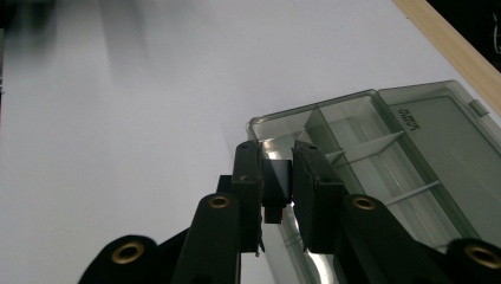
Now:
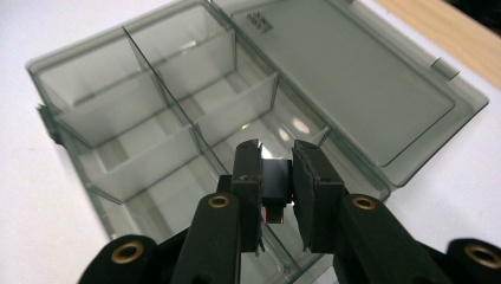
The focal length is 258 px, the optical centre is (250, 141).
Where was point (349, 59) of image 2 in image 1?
[477, 169]
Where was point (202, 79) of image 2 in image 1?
[358, 156]
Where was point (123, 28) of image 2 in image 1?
[316, 104]
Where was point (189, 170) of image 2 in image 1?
hidden
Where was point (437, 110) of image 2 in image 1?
out of view
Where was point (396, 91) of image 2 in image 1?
out of view
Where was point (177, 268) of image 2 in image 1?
on the gripper
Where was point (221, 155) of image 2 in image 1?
hidden
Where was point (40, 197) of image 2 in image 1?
hidden
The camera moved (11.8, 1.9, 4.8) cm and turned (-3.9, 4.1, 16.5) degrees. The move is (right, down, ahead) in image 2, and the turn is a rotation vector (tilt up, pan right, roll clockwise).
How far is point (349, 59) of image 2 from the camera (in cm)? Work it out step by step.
Match in image 1: (477, 169)
Lens distortion: small
Without the rotation = (477, 169) rotated by (3.9, -4.1, -16.5) degrees = (443, 91)
Disparity in x = 443 − 349 = 94 px
Pixels from centre = 443 − 250 = 193 px
Depth = (focal length × move right − pixels from centre × move ahead) ÷ disparity = (258 × 11.8 − 193 × 4.8) ÷ 94 = (3044.4 − 926.4) ÷ 94 = 2118 ÷ 94 = 22.5 cm
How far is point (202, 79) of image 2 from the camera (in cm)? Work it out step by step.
Match in image 1: (358, 156)
Lens distortion: small
Without the rotation = (358, 156) rotated by (3.9, -4.1, -16.5) degrees = (335, 111)
Disparity in x = 335 − 202 = 133 px
Pixels from centre = 335 − 250 = 85 px
Depth = (focal length × move right − pixels from centre × move ahead) ÷ disparity = (258 × 11.8 − 85 × 4.8) ÷ 133 = (3044.4 − 408) ÷ 133 = 2636.4 ÷ 133 = 19.8 cm
